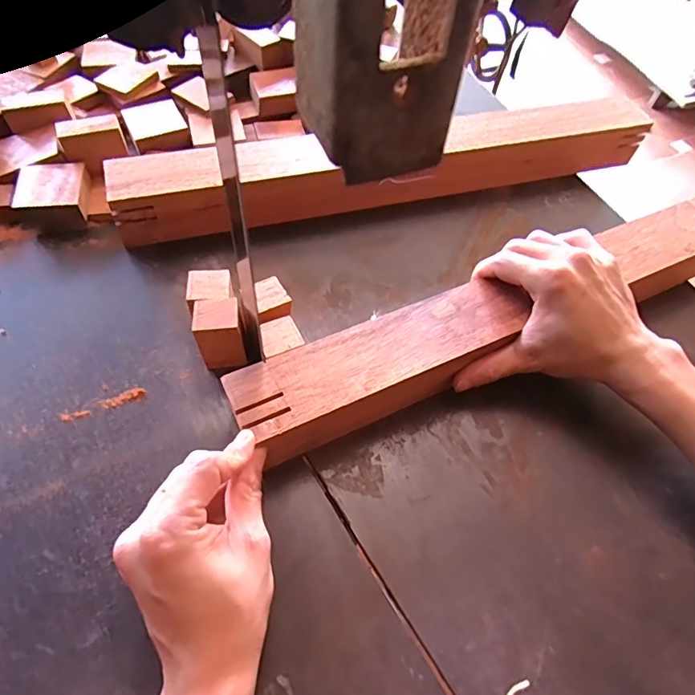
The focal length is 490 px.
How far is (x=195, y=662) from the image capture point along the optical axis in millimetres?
242

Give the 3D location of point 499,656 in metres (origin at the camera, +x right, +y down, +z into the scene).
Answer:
(0.093, 0.189, 0.301)

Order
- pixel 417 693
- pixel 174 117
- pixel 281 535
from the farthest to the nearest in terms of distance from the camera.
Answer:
pixel 174 117 → pixel 281 535 → pixel 417 693

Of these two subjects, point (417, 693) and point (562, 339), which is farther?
point (562, 339)

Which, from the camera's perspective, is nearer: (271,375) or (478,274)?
(271,375)

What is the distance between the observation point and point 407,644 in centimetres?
30.3

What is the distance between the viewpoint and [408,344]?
354 millimetres

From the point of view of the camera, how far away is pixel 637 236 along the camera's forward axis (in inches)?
16.85

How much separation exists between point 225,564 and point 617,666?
0.808ft

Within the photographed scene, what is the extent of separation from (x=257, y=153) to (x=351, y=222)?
0.361 feet

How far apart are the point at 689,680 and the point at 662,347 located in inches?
8.18

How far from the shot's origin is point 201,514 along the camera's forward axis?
25.8cm

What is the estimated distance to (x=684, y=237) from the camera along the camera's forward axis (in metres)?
0.434

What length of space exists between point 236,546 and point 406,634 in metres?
0.125

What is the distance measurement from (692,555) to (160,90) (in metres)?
0.649

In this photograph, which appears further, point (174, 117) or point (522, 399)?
point (174, 117)

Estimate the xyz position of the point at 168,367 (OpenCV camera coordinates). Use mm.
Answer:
(-142, 16, 391)

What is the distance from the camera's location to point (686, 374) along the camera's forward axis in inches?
13.26

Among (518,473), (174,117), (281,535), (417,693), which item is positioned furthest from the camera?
(174,117)

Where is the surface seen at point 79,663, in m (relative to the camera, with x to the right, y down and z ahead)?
(-0.155, 0.182, 0.284)

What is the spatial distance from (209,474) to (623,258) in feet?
1.212

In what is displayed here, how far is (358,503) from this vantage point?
1.131 feet

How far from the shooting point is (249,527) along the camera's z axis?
0.922ft
